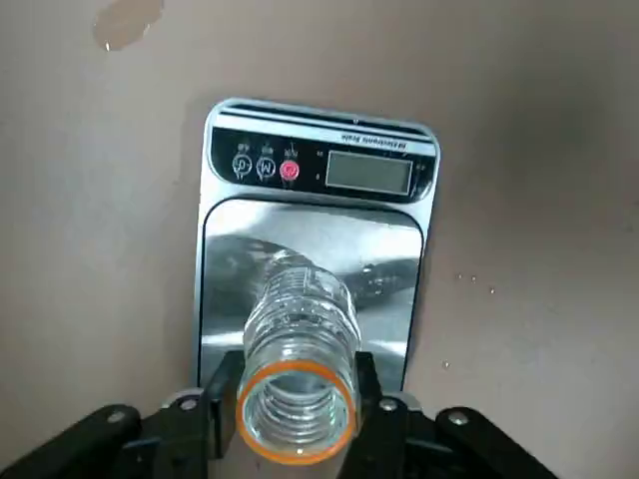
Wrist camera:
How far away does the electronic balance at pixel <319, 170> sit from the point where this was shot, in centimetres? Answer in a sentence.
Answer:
The depth of the electronic balance at pixel <319, 170> is 24.1 cm.
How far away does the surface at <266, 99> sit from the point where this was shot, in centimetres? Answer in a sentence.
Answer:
The depth of the surface at <266, 99> is 25.1 cm.
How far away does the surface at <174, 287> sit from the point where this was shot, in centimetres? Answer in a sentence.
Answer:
The depth of the surface at <174, 287> is 26.8 cm.
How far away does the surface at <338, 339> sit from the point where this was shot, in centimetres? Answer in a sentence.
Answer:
The depth of the surface at <338, 339> is 15.9 cm.
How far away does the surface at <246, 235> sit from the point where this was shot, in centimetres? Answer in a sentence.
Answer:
The depth of the surface at <246, 235> is 23.9 cm.
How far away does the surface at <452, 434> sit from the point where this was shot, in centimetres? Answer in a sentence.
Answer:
The depth of the surface at <452, 434> is 9.5 cm.
